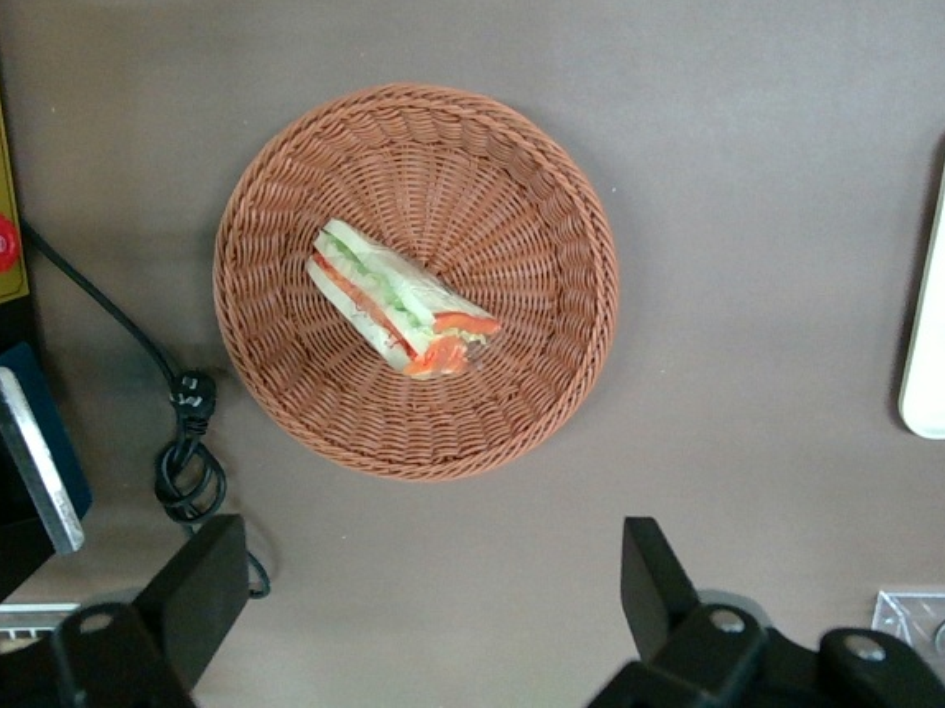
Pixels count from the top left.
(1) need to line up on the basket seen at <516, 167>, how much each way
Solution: 35 millimetres right, 112 millimetres up
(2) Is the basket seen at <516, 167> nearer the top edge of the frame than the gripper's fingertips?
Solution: yes
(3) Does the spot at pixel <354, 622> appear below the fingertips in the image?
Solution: yes
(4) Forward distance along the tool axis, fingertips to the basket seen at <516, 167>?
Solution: 324 millimetres
